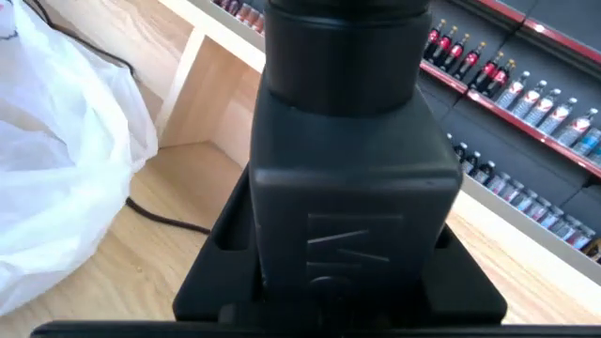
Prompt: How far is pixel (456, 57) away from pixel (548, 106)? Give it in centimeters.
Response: Roughly 47.2 cm

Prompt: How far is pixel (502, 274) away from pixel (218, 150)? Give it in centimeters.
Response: Roughly 38.1 cm

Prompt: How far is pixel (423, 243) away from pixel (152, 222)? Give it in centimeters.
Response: Roughly 27.8 cm

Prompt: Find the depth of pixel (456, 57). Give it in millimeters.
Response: Roughly 1572 mm

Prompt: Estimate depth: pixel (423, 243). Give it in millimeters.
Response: Roughly 62 mm

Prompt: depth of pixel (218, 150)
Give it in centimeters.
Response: Roughly 45.5 cm

